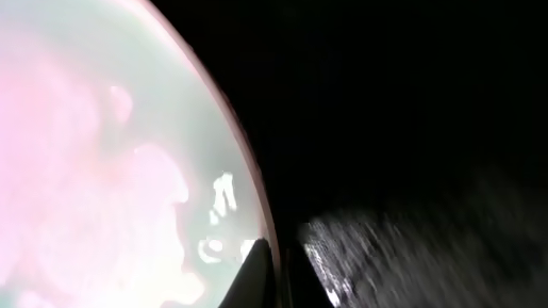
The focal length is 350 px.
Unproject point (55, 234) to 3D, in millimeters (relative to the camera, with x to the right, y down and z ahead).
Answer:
(-79, 29, 124)

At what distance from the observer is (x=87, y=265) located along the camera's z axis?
125 mm

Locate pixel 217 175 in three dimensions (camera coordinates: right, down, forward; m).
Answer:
(-0.017, 0.006, 0.103)

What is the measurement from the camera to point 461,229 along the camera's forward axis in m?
0.101

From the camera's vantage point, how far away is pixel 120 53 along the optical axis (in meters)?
0.099

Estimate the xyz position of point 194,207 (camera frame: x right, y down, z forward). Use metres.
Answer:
(-0.025, 0.016, 0.108)

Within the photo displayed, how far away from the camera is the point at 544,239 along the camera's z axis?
9.7 cm

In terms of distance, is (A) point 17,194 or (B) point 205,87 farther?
(A) point 17,194

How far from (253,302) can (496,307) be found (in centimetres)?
8.6

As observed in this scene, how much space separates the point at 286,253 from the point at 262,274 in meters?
0.011

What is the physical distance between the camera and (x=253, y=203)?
4.02 inches

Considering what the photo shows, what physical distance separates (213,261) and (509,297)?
9.1 cm

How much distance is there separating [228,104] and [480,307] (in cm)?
9.9

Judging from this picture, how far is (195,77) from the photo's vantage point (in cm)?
9.6

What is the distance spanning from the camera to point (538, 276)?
0.331 feet

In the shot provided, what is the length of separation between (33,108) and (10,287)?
7.7cm

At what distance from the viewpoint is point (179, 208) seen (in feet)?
0.358

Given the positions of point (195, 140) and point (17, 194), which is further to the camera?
point (17, 194)

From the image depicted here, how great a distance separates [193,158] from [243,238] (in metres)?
0.029

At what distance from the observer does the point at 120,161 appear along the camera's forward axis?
0.109 m
